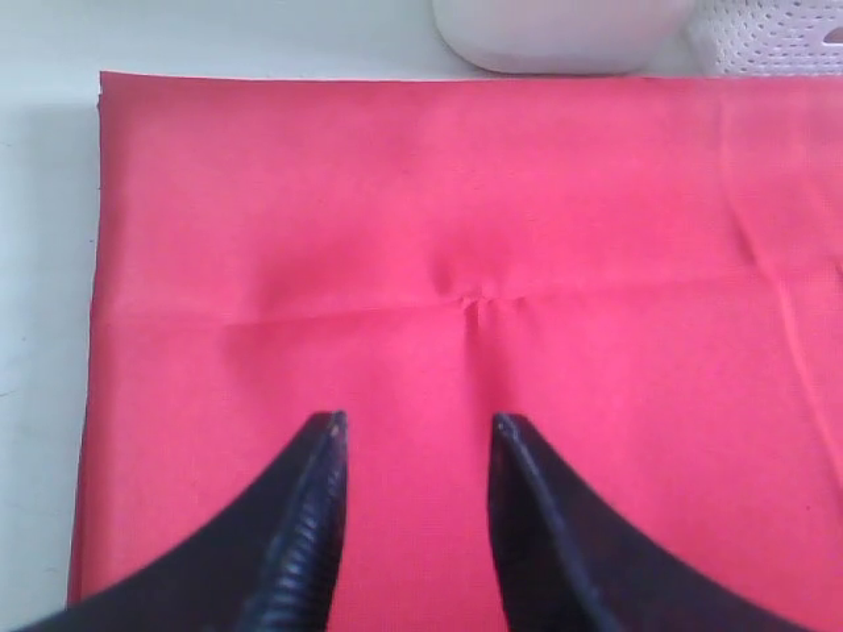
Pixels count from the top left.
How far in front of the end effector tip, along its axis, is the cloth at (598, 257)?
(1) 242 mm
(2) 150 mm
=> 1
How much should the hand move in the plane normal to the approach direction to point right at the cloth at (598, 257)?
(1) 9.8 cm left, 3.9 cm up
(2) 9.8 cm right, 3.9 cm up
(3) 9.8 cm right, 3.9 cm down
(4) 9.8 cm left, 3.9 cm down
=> 3
